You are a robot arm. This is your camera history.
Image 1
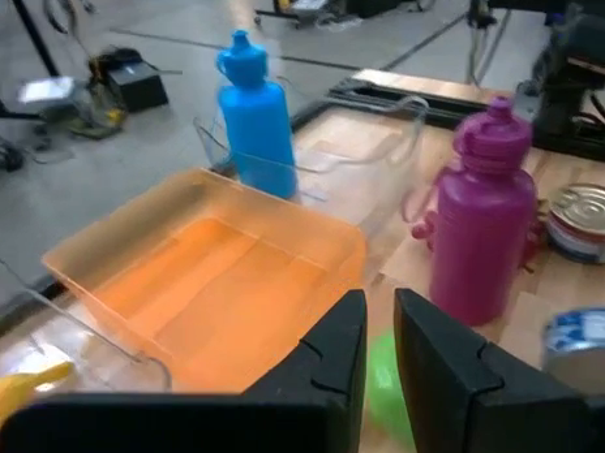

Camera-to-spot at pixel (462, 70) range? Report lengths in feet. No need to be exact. It's roughly 10 feet from the lens.
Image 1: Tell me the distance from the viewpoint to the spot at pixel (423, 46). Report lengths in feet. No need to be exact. Roughly 12 feet from the viewpoint.
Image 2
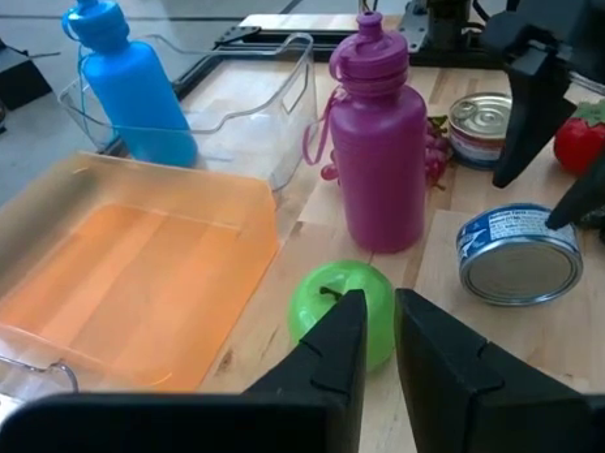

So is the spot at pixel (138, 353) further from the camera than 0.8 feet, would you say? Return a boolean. True
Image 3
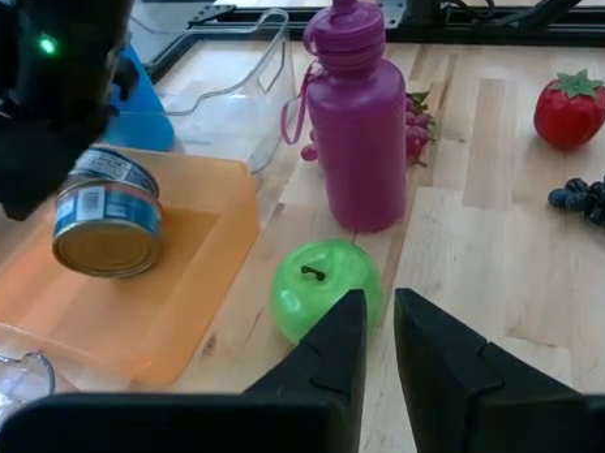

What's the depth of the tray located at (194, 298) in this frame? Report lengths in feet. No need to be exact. It's 1 foot away.
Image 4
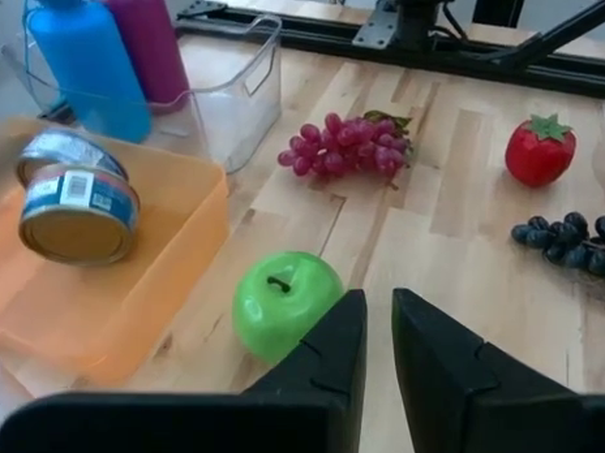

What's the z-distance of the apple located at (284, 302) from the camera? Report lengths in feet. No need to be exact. 1 foot.
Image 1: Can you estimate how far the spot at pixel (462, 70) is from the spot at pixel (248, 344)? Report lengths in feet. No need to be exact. My estimate is 11 feet.
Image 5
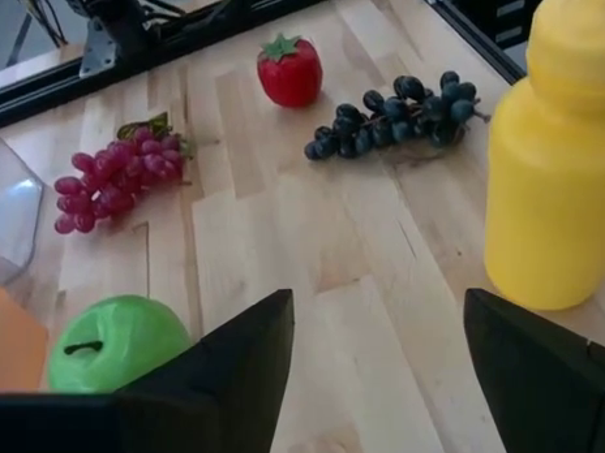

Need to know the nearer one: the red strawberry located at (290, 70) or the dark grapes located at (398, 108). The dark grapes sit closer.
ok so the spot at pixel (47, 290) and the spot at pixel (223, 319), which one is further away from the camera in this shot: The spot at pixel (47, 290), by depth.
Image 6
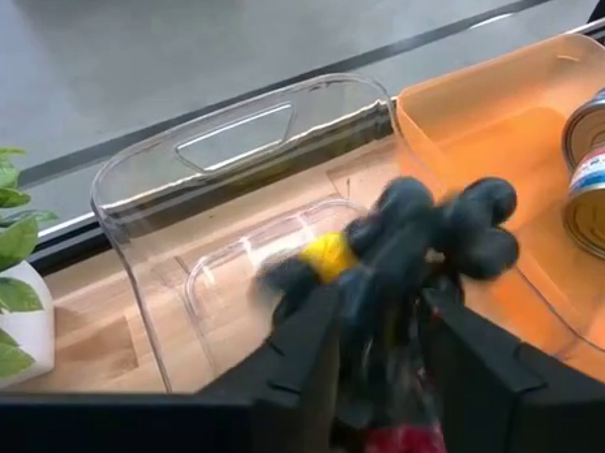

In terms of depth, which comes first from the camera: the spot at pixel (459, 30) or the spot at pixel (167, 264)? The spot at pixel (167, 264) is the nearer one.
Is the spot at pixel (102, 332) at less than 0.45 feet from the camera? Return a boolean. False
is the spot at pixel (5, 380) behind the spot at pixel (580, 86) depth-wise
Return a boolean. False
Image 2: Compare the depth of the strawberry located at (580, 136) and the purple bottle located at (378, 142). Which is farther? The strawberry.
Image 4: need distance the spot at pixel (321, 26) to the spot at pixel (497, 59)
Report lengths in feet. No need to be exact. I get 1 foot.
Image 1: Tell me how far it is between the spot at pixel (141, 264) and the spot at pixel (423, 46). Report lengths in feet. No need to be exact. ~12 feet
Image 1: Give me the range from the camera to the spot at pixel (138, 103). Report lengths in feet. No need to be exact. Its depth is about 10 feet.
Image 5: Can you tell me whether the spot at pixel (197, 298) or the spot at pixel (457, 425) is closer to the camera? The spot at pixel (457, 425), I think.
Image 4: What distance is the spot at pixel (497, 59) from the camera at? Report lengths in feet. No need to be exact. Close to 2 feet.
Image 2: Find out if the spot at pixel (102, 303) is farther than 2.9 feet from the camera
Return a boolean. False
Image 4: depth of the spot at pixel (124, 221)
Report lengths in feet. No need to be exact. 1 foot from the camera.
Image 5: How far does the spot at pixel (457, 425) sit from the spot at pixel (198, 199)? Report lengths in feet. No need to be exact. roughly 1 foot
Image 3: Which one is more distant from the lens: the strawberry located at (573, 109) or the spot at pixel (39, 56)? The strawberry located at (573, 109) is deeper.
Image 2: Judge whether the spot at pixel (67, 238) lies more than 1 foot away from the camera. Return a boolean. True
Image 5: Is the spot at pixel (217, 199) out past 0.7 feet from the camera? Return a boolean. True
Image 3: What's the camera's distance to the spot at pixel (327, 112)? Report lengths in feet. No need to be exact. The camera is 1 foot from the spot at pixel (327, 112).
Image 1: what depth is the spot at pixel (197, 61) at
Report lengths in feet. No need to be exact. The camera is 12 feet from the spot at pixel (197, 61).
